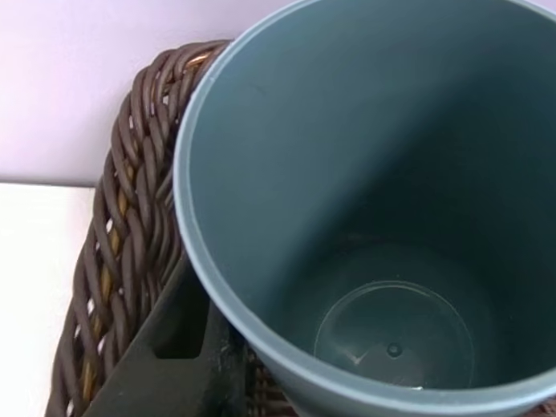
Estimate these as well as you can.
[request] depth from camera for the spot at x=13, y=188
[meters]
[reply] 0.275
[request] depth from camera for the spot at x=109, y=18
[meters]
[reply] 0.186
[request] depth from camera for the spot at x=115, y=208
[meters]
[reply] 0.153
[request] depth from camera for the spot at x=53, y=268
[meters]
[reply] 0.255
[request] depth from camera for the spot at x=51, y=257
[meters]
[reply] 0.258
[request] depth from camera for the spot at x=31, y=130
[meters]
[reply] 0.242
[request] Depth estimate for the spot at x=132, y=310, please. [meters]
[reply] 0.146
